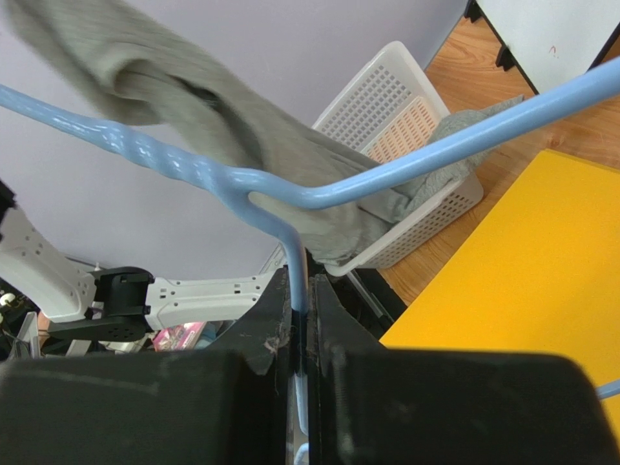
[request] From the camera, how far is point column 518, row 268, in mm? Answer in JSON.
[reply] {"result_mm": 403}
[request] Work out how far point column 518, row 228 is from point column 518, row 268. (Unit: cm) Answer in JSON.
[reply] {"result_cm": 4.4}
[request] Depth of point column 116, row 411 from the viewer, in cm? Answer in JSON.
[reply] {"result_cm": 3.1}
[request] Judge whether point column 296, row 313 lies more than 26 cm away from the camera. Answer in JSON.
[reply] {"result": false}
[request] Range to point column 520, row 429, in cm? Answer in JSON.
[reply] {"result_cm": 3.0}
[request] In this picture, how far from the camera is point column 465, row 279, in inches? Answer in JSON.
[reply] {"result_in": 17.2}
